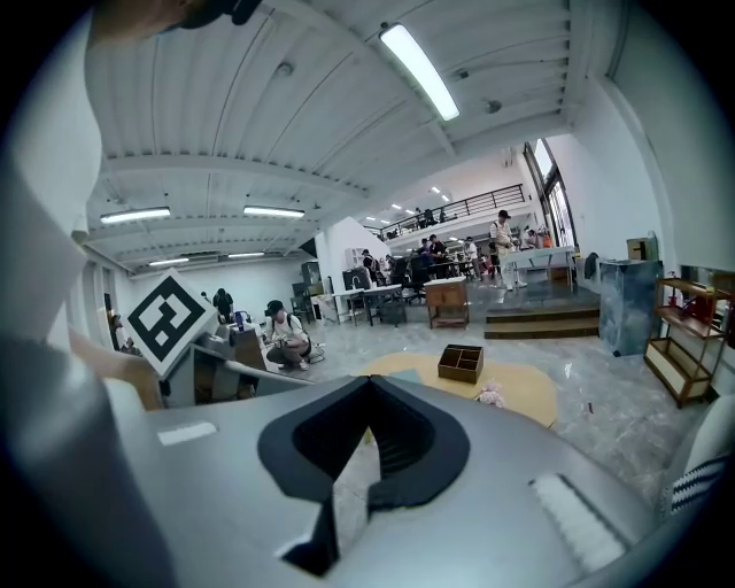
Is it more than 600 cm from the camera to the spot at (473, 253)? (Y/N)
N.
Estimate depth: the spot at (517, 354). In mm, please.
1383 mm.
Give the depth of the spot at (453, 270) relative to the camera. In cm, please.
411.4 cm.
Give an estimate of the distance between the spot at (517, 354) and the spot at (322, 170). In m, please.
3.601 m.
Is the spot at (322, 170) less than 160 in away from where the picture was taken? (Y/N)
Y.
